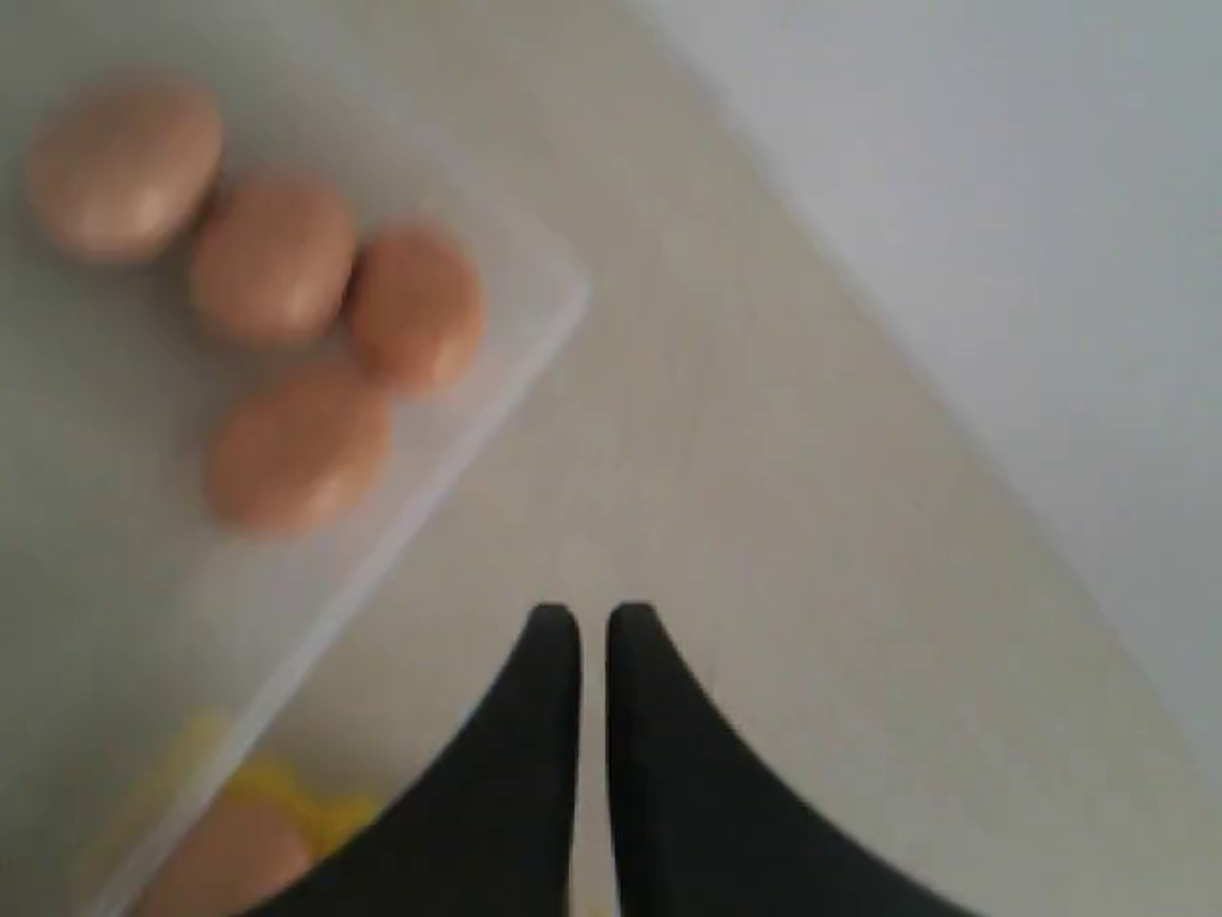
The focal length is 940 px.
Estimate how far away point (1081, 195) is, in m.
0.377
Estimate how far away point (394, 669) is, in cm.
29.2
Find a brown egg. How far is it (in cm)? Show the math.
Position in the image: (121, 167)
Edges: (124, 79), (124, 260)
Apparent size = 260 - 79 = 181 px
True size ≈ 4.4 cm
Depth = focal length * true size / apparent size = 940 * 4.4 / 181 = 22.9 cm
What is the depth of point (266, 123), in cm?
29.0
